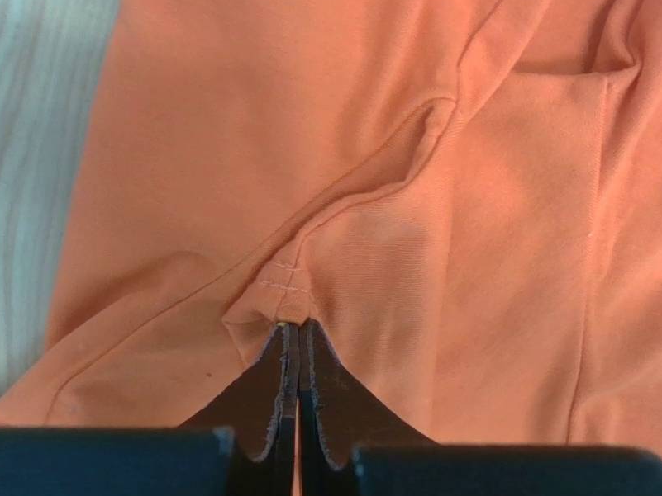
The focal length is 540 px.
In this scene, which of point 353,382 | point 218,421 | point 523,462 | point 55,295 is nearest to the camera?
point 523,462

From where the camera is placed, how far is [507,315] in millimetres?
160

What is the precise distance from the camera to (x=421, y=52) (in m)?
0.13

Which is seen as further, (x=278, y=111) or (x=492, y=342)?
(x=492, y=342)

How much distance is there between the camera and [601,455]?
3.3 cm

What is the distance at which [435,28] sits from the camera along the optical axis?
0.13m

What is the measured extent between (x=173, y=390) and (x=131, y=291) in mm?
35

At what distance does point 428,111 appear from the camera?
13.6 centimetres

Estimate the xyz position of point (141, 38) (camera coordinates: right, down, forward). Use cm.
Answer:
(-4.5, -5.0, 12.8)

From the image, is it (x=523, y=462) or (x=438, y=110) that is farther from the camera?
(x=438, y=110)

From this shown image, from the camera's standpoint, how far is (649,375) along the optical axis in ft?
0.56

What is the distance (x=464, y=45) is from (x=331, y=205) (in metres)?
0.05

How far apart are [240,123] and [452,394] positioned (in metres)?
0.11

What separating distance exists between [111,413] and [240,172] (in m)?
0.09

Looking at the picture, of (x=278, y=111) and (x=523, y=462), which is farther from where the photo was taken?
(x=278, y=111)

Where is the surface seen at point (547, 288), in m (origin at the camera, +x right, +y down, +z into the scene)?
(0.062, 0.012, 0.156)

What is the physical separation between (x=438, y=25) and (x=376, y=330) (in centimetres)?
8.2

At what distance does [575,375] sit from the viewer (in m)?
0.17

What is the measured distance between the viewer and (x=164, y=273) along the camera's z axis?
0.15 meters

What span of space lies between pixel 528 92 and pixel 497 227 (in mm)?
36

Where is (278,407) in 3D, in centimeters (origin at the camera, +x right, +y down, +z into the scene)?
(-0.9, 2.6, 8.6)

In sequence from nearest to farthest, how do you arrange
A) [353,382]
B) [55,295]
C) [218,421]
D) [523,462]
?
1. [523,462]
2. [218,421]
3. [353,382]
4. [55,295]

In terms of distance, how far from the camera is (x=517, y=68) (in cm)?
13.8
